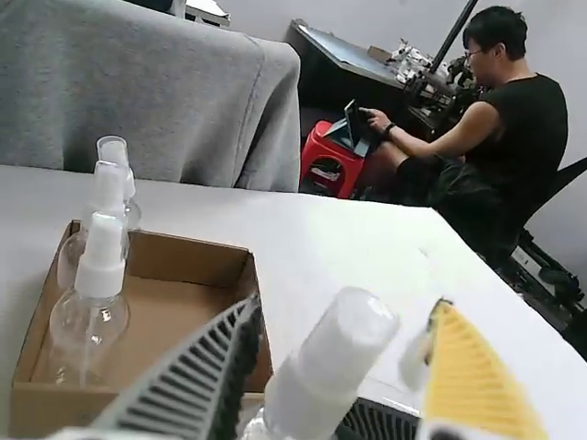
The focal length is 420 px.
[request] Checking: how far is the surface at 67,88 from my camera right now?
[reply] around 0.412m
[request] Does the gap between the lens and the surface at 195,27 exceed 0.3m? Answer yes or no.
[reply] yes
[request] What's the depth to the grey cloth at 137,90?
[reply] around 0.438m
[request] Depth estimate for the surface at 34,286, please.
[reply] around 0.358m
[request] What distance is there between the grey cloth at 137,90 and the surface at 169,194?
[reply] around 0.135m
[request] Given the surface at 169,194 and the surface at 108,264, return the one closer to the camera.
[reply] the surface at 108,264
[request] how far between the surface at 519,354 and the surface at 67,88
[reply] around 0.584m
